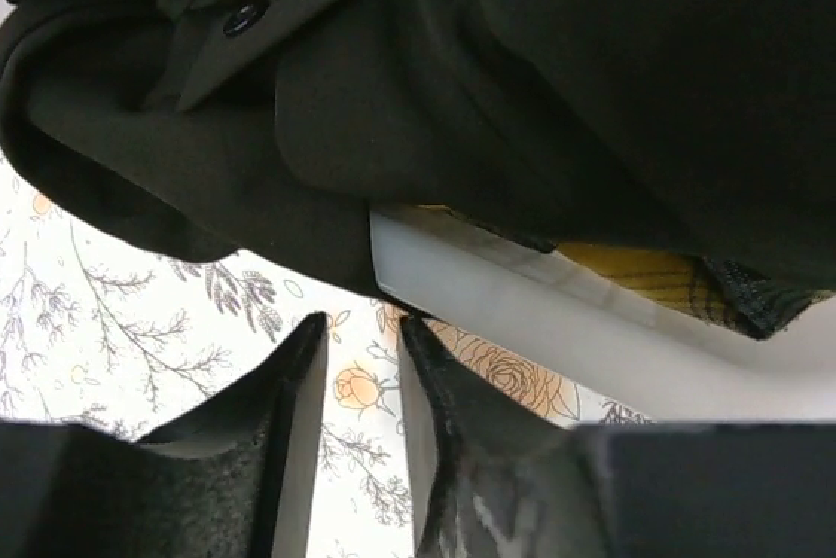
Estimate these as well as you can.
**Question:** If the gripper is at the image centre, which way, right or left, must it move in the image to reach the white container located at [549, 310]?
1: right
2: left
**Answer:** 1

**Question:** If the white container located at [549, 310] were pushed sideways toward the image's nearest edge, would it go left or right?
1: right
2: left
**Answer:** 1

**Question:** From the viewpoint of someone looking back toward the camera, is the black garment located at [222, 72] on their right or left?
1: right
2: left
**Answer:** 1

